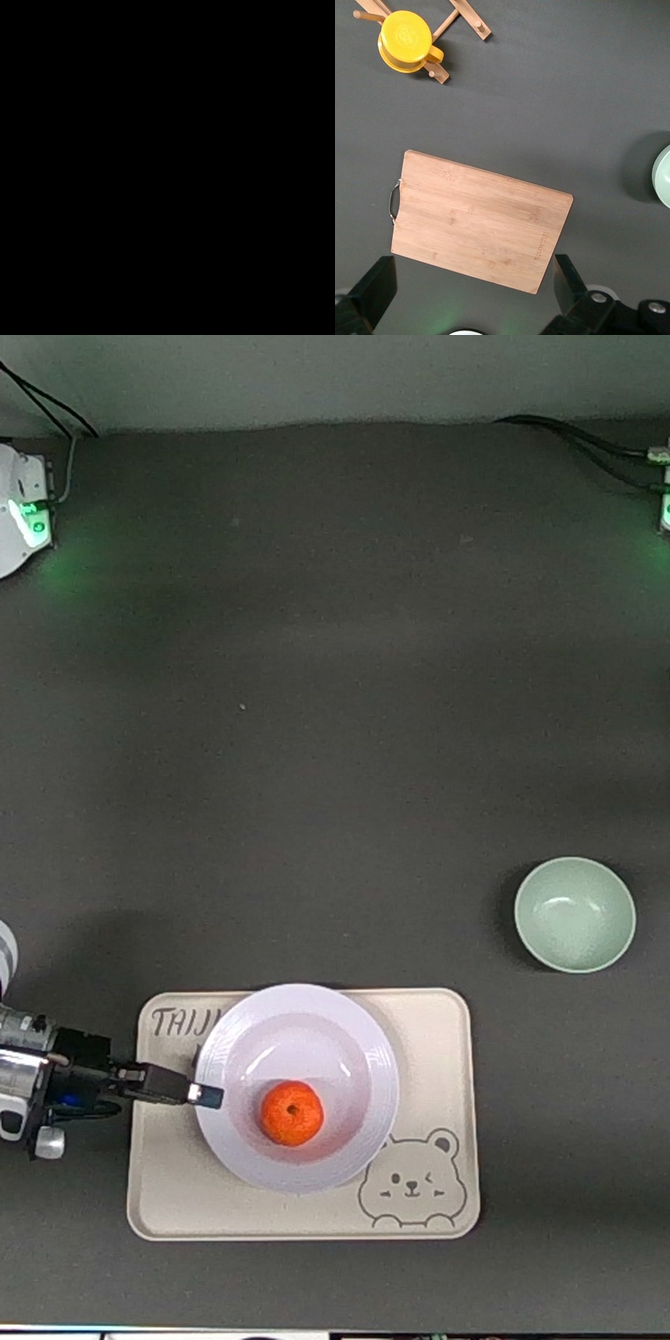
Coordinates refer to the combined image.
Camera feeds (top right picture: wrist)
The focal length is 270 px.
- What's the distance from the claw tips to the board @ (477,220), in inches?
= 14.9
